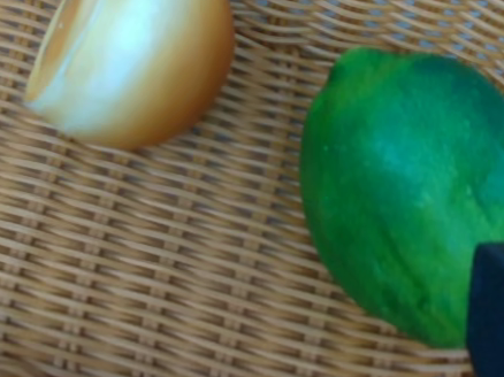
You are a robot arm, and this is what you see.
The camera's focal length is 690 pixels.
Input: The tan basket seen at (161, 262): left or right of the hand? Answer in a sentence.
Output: Relative to the end effector, the tan basket seen at (161, 262) falls on the left.
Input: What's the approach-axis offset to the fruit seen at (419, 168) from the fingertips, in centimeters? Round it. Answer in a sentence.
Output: The forward distance from the fingertips along the gripper's pointing direction to the fruit seen at (419, 168) is 6 cm.
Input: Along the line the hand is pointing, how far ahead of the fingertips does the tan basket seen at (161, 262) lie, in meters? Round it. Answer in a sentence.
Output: The remaining forward travel before the fingers are even with the tan basket seen at (161, 262) is 0.09 m.
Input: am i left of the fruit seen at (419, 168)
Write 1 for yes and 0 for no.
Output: 1
